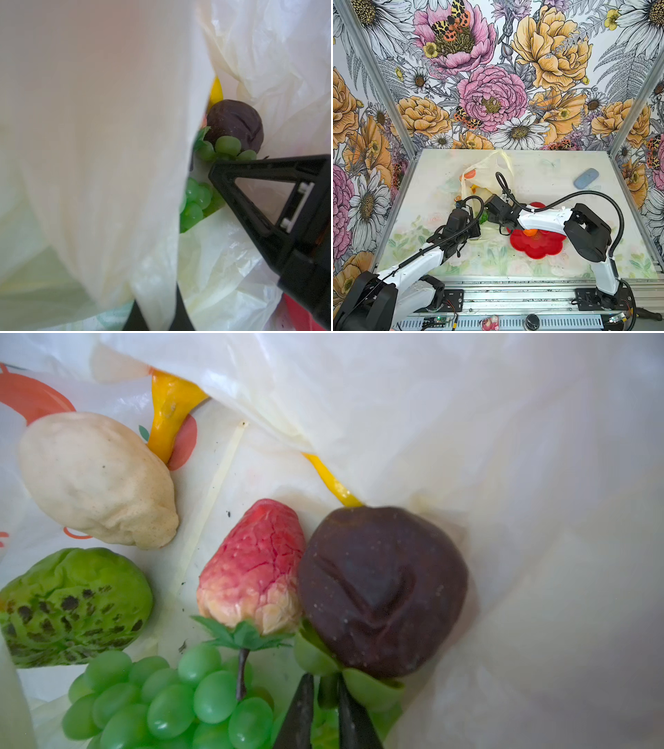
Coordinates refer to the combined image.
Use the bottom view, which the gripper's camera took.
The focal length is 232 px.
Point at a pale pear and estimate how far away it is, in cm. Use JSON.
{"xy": [97, 477], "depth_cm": 13.3}
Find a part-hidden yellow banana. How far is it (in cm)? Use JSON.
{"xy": [169, 412], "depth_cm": 16.6}
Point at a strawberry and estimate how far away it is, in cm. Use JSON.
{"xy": [255, 567], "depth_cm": 10.6}
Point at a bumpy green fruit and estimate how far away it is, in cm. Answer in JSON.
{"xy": [71, 606], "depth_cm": 13.5}
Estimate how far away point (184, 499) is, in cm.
17.6
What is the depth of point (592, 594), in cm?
8.9
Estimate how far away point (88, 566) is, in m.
0.147
